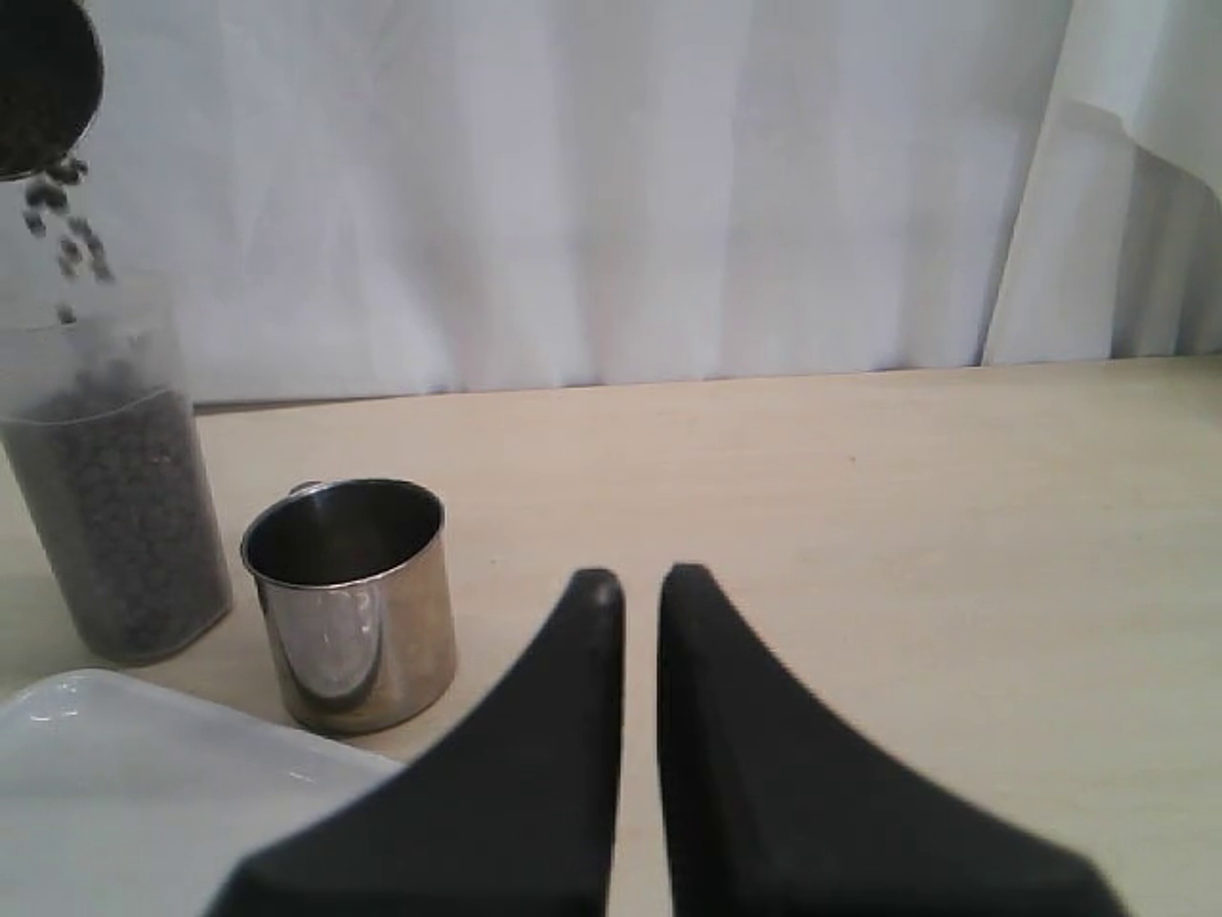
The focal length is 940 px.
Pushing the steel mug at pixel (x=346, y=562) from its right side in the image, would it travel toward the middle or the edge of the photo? the edge
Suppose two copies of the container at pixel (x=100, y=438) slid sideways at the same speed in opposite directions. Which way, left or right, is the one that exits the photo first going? left
